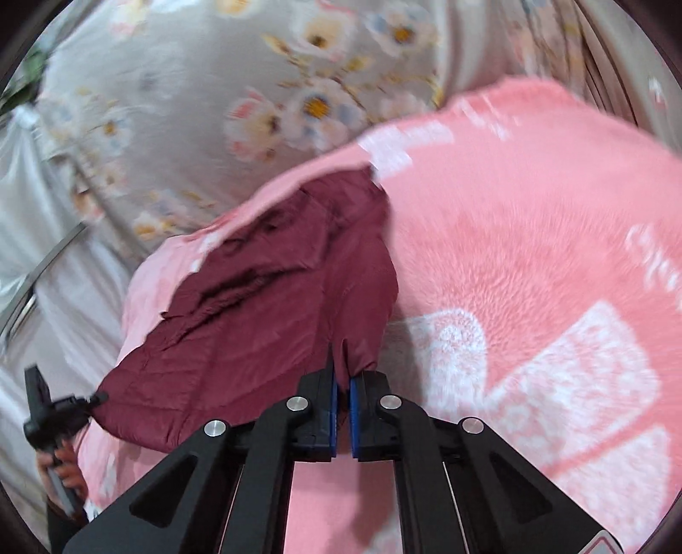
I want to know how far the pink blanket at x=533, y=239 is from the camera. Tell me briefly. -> 20.3 centimeters from the camera.
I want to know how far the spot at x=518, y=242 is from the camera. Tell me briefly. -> 21.1 centimeters from the camera.
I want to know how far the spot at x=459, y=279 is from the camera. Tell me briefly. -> 22.7 centimeters from the camera.
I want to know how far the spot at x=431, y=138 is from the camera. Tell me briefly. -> 47.6 centimeters from the camera.
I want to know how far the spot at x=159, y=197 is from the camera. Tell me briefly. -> 70.1 centimeters from the camera.
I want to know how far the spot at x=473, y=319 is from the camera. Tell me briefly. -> 19.6 centimeters from the camera.
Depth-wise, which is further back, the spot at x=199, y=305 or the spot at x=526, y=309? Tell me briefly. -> the spot at x=199, y=305
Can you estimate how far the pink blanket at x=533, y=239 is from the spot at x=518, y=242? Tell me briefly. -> Just about 1.7 centimeters.
